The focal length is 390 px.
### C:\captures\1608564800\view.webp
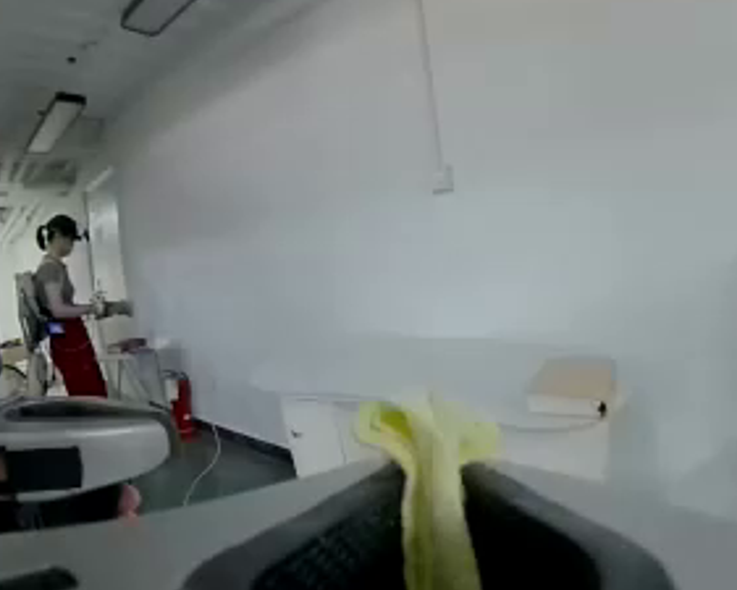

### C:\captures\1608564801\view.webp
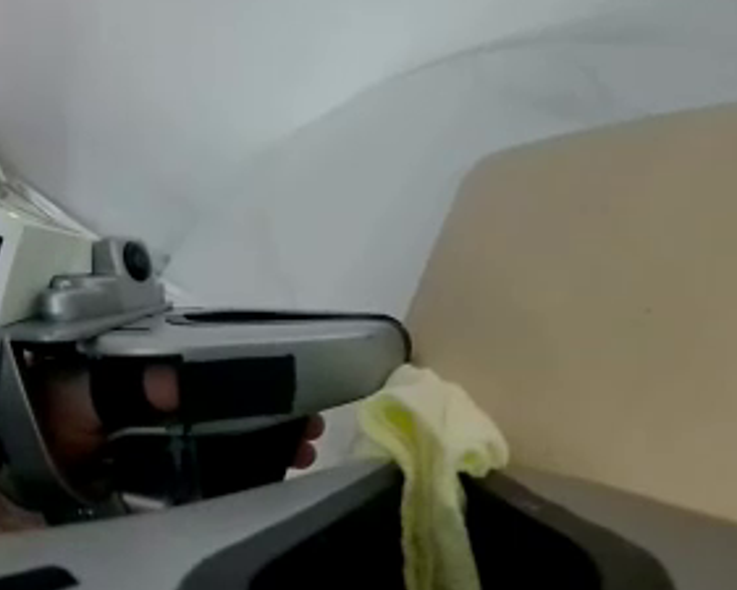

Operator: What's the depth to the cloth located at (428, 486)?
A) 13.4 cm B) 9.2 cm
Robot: B
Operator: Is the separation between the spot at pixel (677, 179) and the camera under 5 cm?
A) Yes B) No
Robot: B
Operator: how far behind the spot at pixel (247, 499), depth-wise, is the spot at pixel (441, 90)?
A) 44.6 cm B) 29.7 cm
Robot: B
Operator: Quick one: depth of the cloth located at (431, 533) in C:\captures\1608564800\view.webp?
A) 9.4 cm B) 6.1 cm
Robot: A
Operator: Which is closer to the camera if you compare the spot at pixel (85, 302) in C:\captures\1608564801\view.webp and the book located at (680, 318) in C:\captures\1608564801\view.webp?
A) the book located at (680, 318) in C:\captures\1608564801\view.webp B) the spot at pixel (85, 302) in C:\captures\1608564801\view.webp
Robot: A
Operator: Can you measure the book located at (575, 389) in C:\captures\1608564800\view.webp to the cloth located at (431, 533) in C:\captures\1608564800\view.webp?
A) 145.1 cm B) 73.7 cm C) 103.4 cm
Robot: B
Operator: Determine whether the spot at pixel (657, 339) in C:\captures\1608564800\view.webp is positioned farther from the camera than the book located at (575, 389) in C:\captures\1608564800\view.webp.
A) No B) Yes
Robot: B
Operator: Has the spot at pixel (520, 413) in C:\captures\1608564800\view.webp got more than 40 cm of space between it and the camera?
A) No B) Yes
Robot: B
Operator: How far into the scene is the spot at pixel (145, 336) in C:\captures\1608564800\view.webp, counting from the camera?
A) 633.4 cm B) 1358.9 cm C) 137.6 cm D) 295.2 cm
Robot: D
